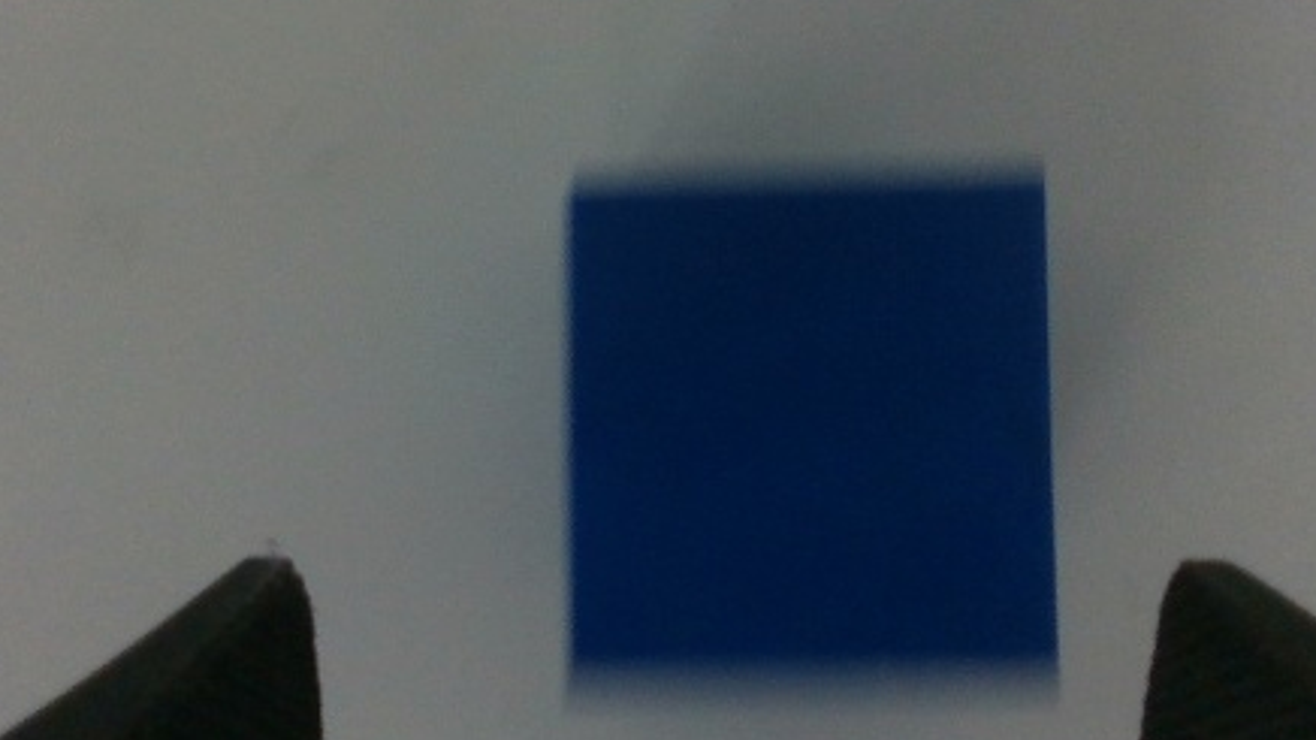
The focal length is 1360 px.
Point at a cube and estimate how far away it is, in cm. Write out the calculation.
Pixel: (813, 427)
Endpoints: (567, 433), (1047, 430)
Span in the image = √((1047 − 567)² + (433 − 430)²) = 480 px
Physical span ≈ 4.8 cm
Distance from the camera = focal length × physical span ÷ span in the image = 1360 × 4.8 ÷ 480 = 13.6 cm
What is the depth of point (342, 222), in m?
0.190
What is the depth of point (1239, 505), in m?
0.184
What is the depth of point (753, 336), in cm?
13.8
